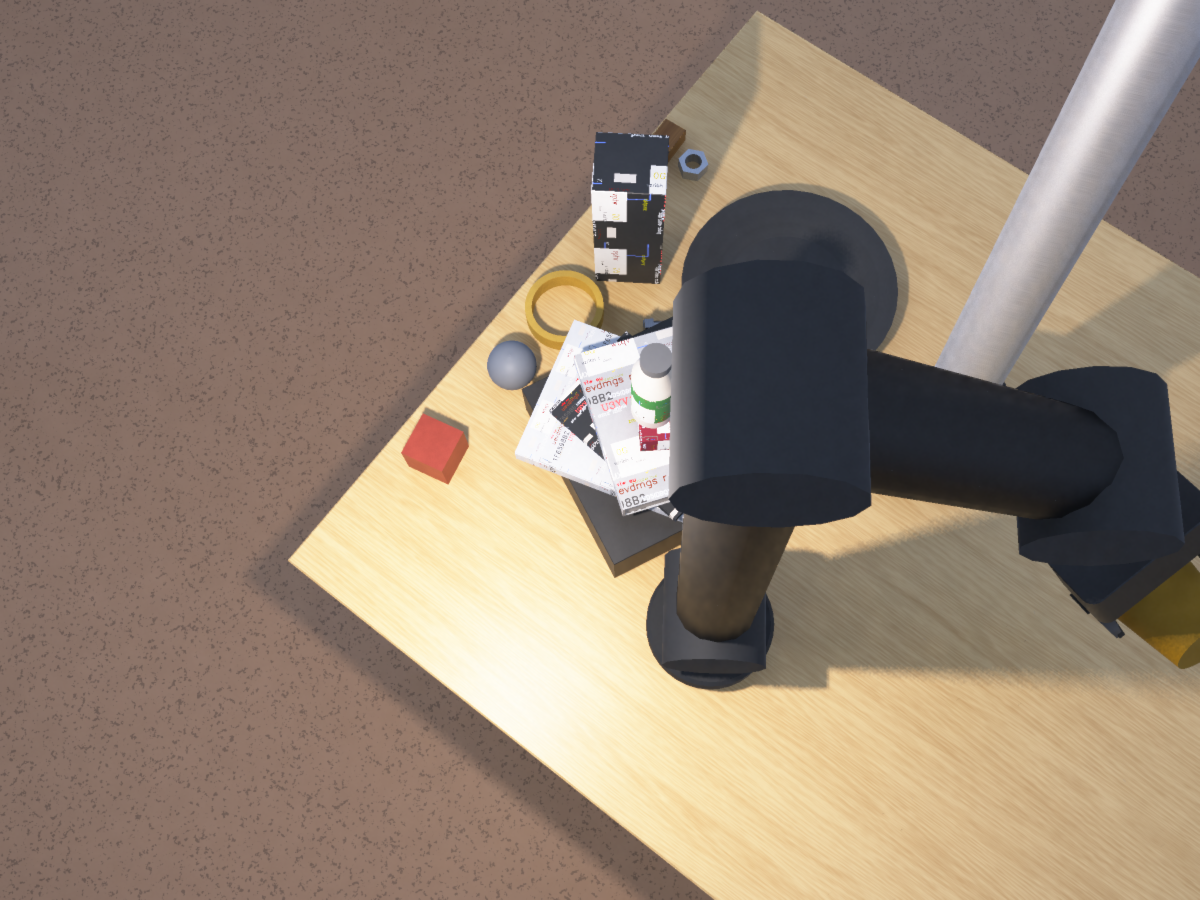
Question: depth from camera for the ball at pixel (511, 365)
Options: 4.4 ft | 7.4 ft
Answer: 4.4 ft

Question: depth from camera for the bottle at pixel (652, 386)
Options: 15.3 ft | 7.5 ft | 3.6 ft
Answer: 3.6 ft

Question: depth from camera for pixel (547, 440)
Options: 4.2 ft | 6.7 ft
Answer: 4.2 ft

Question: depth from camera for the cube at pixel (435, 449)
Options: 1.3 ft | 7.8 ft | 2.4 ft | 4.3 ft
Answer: 4.3 ft

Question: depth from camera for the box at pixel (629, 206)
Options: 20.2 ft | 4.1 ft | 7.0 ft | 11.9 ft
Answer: 4.1 ft

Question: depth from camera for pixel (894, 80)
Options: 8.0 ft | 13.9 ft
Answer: 8.0 ft

